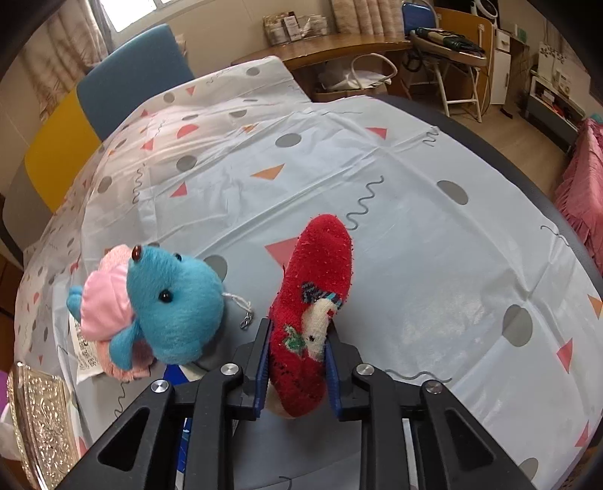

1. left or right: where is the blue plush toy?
Left
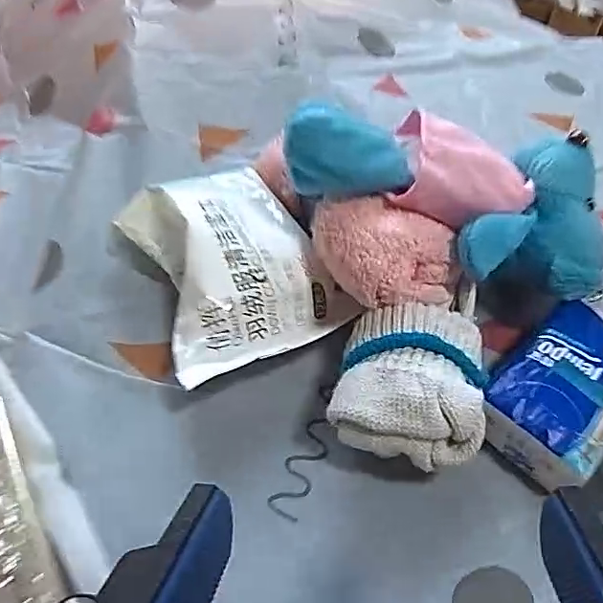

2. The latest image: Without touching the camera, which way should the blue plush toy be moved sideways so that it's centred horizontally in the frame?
Left
